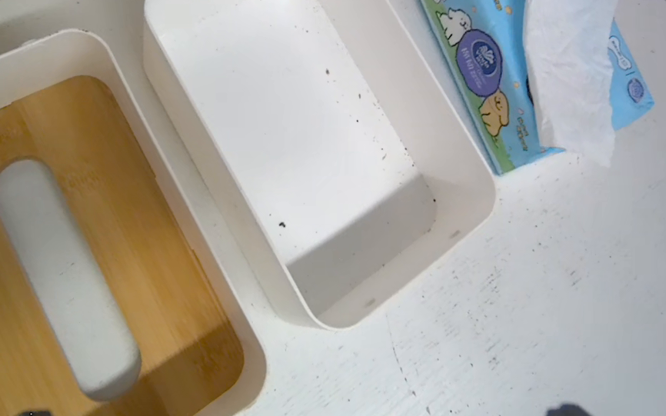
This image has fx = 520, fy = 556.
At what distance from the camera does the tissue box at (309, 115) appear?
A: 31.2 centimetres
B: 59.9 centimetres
A
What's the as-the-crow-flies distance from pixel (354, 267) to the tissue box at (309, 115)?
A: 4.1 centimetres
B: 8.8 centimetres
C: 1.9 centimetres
B
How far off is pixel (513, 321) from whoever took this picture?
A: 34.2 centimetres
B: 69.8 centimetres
A
